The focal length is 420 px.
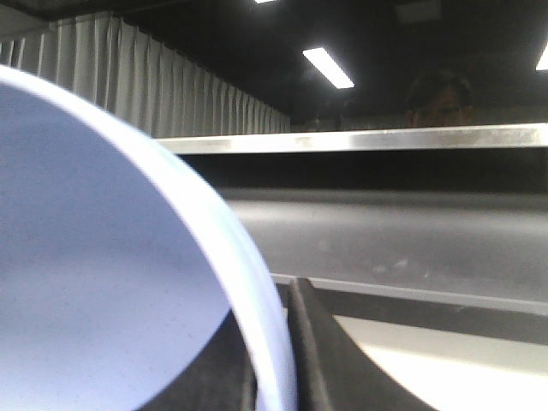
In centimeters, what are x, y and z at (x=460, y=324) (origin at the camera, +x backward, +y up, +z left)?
(-28.2, -8.6, -12.2)

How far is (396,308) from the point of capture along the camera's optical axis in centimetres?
30.1

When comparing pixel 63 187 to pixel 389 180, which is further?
pixel 389 180

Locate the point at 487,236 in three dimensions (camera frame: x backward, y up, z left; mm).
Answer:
(-309, -29, -154)

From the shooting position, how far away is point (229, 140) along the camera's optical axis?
1.199 ft

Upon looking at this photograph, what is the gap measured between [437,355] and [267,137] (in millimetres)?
227

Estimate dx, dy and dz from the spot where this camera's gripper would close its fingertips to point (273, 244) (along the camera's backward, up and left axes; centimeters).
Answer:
(-24.9, -1.0, 0.4)

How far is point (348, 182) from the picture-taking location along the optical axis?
0.380 meters

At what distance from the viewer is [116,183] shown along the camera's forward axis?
139 millimetres

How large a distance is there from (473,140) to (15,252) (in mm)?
274

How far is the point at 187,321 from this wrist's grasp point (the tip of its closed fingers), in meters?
0.046

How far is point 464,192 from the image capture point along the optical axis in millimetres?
335

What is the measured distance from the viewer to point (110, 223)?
14.8 cm

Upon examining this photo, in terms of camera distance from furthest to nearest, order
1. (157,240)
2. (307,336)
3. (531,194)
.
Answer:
(531,194)
(157,240)
(307,336)

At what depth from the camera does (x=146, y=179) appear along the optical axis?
13.6 centimetres

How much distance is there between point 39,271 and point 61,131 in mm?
58

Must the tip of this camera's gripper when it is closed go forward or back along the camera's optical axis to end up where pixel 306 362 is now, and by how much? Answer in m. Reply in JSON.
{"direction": "back", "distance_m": 0.042}

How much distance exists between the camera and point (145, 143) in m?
0.089

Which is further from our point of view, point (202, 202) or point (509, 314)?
point (509, 314)

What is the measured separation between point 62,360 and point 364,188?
279 millimetres

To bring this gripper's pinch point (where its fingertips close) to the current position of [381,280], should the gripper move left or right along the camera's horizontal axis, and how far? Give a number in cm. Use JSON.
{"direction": "right", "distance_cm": 7.8}

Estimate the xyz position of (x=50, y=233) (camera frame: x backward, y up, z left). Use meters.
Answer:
(-0.148, -0.013, 0.080)

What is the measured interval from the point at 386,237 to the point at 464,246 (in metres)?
0.058

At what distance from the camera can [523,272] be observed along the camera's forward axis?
0.928 feet

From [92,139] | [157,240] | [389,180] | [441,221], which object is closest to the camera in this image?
[92,139]

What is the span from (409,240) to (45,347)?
0.866 ft

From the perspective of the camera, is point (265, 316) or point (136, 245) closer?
point (265, 316)
